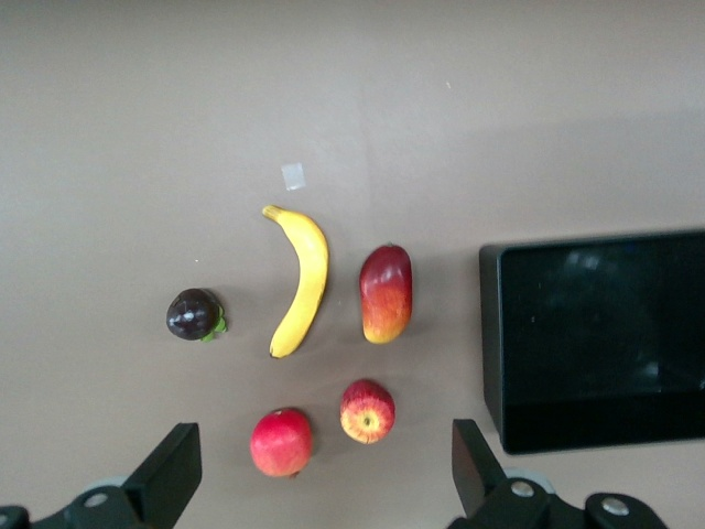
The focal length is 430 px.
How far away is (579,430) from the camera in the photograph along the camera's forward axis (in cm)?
50.6

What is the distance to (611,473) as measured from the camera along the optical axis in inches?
23.38

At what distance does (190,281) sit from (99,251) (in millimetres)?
119

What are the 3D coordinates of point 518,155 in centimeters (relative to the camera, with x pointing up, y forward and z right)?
(13.8, 51.9, 19.8)

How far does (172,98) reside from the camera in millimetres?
507

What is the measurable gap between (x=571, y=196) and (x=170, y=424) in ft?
1.982

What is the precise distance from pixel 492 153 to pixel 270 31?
301 millimetres

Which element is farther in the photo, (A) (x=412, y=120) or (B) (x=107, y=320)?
(B) (x=107, y=320)

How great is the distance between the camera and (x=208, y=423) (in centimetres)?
57.8

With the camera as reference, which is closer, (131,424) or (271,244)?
(271,244)

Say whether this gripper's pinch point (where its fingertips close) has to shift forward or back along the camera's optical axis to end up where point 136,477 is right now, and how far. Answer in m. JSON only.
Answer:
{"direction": "back", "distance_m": 0.049}

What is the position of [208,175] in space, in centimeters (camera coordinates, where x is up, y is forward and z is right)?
(11.5, 52.2, -18.1)

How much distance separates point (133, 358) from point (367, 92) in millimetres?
454

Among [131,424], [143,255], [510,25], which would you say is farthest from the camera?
[131,424]

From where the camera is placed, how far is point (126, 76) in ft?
1.649

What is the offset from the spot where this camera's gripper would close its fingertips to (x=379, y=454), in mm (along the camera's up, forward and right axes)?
(-193, 422, 43)

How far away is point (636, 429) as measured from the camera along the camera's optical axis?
19.54 inches

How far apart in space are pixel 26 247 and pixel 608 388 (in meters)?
0.781

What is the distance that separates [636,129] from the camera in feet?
1.686

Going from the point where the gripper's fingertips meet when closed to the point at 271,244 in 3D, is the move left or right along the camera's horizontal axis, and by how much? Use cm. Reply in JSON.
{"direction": "left", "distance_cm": 9.6}

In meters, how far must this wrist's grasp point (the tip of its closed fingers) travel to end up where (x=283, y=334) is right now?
0.369

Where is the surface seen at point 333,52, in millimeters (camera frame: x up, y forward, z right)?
(255, 499, -27)

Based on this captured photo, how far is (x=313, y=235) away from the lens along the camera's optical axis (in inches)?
20.01

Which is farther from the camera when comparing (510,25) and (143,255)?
(143,255)

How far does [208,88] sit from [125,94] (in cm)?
10.1

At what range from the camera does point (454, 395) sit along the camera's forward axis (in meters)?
0.573

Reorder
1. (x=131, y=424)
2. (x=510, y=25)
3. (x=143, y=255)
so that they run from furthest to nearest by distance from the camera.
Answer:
1. (x=131, y=424)
2. (x=143, y=255)
3. (x=510, y=25)
